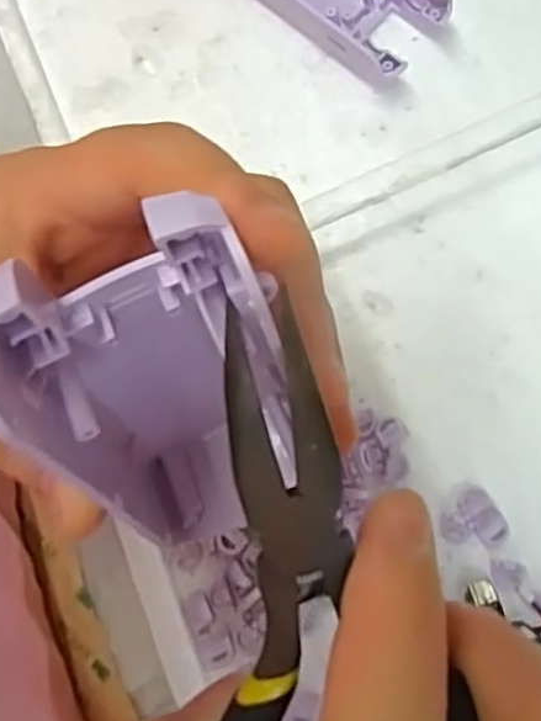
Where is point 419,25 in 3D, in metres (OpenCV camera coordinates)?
(0.059, -0.134, 0.282)

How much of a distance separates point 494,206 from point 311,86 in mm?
85

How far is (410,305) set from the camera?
27.4 centimetres

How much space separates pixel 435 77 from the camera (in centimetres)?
28.2

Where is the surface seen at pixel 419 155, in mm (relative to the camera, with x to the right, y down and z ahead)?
(55, -75, 269)

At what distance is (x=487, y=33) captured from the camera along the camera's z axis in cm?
28.3

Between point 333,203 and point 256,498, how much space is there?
158 mm

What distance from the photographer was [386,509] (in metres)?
0.140

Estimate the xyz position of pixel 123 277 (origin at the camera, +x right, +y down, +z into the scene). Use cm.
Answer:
(-2.6, -1.6, 14.7)

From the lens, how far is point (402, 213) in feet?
0.889

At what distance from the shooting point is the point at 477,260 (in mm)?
271

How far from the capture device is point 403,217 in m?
0.271

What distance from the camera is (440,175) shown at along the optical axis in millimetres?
268

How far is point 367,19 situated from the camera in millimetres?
286
